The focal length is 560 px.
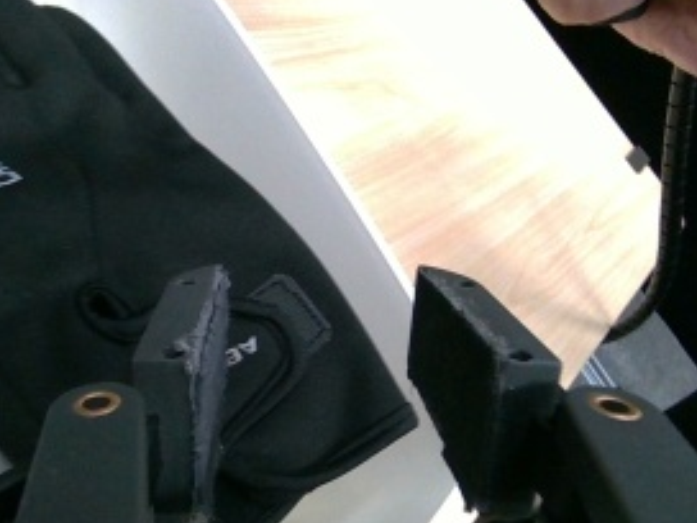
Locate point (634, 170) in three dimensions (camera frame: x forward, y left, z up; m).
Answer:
(0.621, -0.291, 0.093)

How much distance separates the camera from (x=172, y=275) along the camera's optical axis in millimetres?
147

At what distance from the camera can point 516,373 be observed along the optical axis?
0.249 ft

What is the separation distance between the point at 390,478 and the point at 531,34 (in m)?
0.557

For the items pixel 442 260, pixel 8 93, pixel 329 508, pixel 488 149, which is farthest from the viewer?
pixel 488 149

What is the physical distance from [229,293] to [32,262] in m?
0.052

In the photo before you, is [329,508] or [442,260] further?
[442,260]

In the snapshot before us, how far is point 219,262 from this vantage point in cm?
15.4

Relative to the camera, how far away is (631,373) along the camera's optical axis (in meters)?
1.611

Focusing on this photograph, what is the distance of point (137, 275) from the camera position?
5.61 inches

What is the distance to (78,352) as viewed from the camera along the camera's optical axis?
12.9 cm

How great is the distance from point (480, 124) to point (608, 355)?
129.5cm

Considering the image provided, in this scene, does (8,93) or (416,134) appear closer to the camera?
(8,93)

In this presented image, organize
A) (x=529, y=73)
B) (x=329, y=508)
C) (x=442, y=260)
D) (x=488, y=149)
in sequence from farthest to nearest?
(x=529, y=73)
(x=488, y=149)
(x=442, y=260)
(x=329, y=508)

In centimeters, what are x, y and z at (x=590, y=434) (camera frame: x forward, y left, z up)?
(6.7, -2.7, -2.0)

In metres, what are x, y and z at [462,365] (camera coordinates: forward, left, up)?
(0.087, -0.017, -0.016)

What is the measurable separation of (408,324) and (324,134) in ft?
0.639

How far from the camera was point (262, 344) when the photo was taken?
14.9 cm

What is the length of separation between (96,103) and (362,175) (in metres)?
0.224

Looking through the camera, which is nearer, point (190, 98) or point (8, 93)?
point (8, 93)

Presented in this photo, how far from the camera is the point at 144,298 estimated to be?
142mm

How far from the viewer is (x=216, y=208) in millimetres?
161
